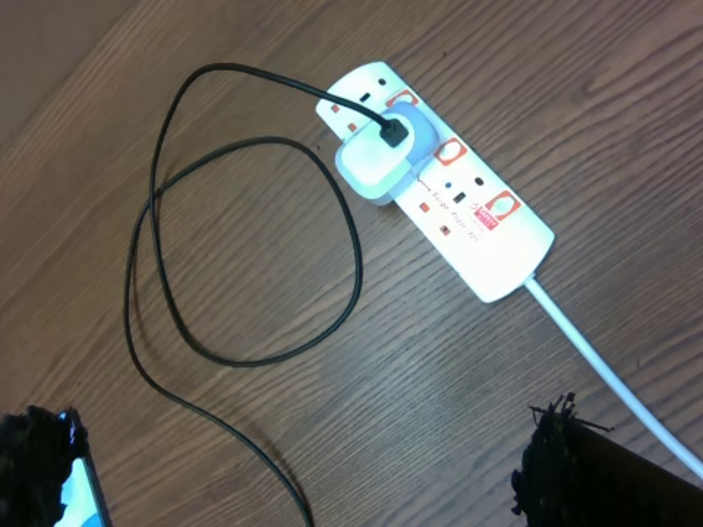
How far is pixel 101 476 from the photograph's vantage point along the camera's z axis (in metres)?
0.434

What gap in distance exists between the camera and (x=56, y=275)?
0.475 m

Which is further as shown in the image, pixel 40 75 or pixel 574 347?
pixel 40 75

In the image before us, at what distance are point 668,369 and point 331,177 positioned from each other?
0.273 m

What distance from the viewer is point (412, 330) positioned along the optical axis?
37.3 centimetres

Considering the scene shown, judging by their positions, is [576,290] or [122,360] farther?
[122,360]

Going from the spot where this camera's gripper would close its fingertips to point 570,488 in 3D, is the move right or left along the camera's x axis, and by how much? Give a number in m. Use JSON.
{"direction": "right", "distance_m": 0.048}

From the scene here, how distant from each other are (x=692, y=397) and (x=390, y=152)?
0.816ft

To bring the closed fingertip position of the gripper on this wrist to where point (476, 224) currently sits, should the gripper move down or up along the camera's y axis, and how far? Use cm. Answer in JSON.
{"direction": "up", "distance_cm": 6.2}

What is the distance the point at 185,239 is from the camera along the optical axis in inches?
17.20

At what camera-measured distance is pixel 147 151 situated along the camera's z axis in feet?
1.507

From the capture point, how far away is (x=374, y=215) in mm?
391

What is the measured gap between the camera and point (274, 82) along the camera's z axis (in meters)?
0.428

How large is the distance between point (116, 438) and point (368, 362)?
260 mm

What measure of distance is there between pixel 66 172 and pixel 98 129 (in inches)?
2.35

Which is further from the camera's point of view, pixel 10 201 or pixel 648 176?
pixel 10 201

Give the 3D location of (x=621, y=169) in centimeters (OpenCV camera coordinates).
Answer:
(18.6, -6.5, 34.7)

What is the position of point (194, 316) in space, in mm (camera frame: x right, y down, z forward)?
(-145, 49, 425)

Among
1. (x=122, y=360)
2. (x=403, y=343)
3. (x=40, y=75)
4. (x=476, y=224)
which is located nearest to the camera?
(x=476, y=224)

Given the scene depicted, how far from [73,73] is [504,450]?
562 mm

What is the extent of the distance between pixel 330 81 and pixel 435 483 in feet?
1.103

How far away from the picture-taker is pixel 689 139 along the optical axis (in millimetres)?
338

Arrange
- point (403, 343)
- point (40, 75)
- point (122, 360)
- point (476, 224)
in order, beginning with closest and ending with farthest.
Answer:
point (476, 224) < point (403, 343) < point (122, 360) < point (40, 75)

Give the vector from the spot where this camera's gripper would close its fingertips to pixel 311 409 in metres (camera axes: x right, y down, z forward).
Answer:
(-0.024, 0.085, 0.293)

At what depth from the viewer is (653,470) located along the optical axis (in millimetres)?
73

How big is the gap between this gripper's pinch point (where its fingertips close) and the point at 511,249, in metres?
0.270

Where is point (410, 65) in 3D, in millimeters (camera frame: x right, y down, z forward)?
(48, -163, 396)
